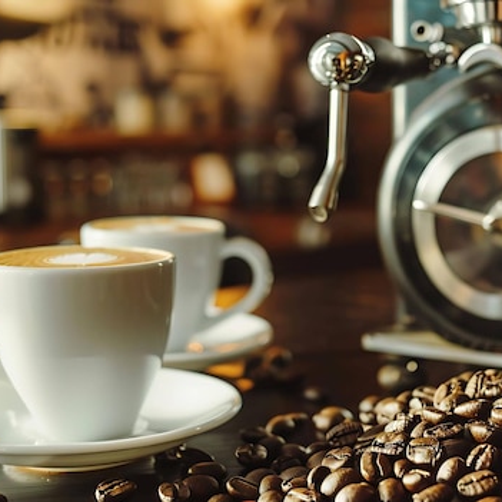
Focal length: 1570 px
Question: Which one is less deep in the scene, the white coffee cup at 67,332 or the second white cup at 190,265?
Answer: The white coffee cup

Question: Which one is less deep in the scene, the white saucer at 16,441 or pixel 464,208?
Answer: The white saucer at 16,441

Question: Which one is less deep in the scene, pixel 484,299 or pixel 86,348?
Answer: Pixel 86,348

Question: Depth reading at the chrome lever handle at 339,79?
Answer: About 76.2 cm

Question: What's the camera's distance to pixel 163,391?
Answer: About 76.2 cm

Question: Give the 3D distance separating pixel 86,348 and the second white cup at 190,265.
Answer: About 19.0 cm

